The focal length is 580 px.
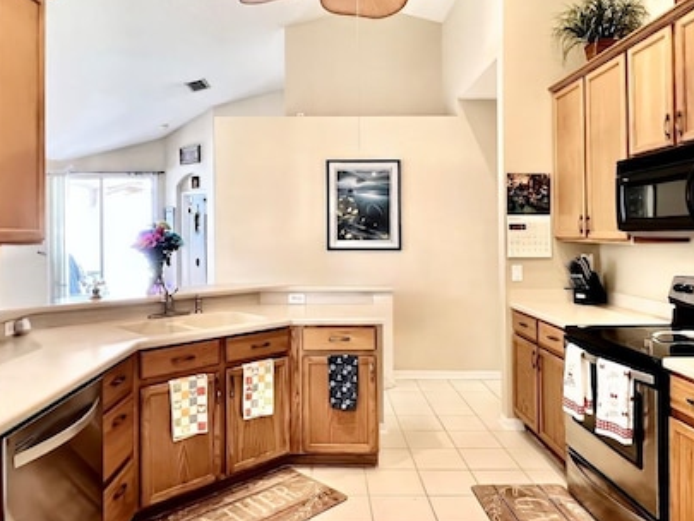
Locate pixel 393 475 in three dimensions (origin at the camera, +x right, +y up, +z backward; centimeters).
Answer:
(28, -125, -341)

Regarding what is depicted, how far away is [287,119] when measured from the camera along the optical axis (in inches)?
229

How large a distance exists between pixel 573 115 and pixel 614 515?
245 centimetres

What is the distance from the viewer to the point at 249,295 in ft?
13.9

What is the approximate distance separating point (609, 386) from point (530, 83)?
8.01ft

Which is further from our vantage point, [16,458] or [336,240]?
[336,240]

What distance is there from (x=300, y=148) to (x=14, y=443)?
4411 millimetres

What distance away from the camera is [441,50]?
6.38 m

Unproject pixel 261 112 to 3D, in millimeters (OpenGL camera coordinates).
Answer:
(-1289, 2279, -9091)

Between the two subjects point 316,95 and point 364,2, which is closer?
point 364,2

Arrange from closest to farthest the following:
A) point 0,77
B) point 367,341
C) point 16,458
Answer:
point 16,458
point 0,77
point 367,341

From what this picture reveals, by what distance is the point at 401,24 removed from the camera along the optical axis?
6.42 metres

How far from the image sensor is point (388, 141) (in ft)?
18.6

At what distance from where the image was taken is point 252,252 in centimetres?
588

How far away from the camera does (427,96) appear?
641 cm

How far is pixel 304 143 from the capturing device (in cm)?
579

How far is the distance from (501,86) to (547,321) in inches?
70.0

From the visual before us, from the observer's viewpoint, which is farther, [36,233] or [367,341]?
[367,341]

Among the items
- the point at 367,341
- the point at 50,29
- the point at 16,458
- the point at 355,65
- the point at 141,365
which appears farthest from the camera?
the point at 355,65

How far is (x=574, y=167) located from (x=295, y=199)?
113 inches

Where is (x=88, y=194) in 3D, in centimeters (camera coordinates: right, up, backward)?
(-422, 109, -1003)

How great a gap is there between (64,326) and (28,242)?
36.8 inches

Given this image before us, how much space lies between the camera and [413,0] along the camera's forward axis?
5964 millimetres
